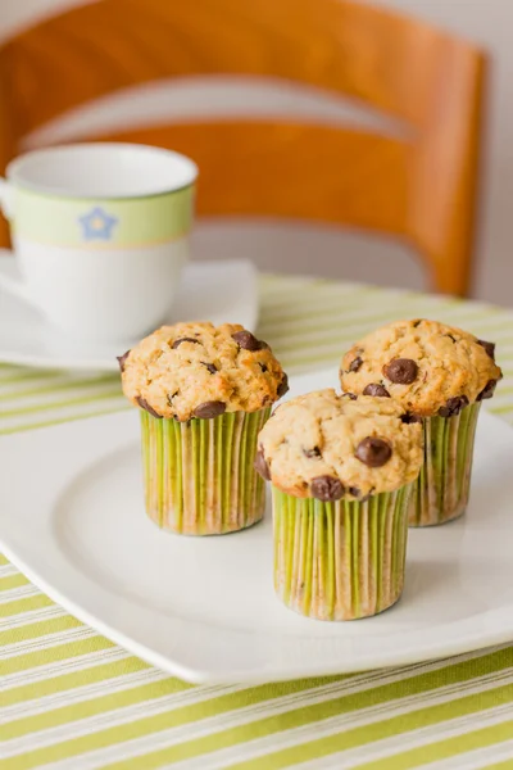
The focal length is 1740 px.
Tell me how wide the paper cupcake liner at x=340, y=553 is. No need to be exact.
roughly 5 cm

Tell me the distance between the camera and the golden brown muffin crust at x=339, y=447. No need to be exact.
roughly 60 cm

Tell me how long the golden brown muffin crust at x=339, y=447 is, end to end. No need to be exact.
roughly 6 cm

From this vantage point, how far off is the muffin top at x=201, y=371? No need to be exact.
roughly 66 cm

What would a ruler say the chocolate chip muffin at x=340, y=499 is, lengthwise? No need to be exact.
roughly 8 cm

Range to the chocolate chip muffin at x=340, y=499? No need to be exact.
roughly 60 cm

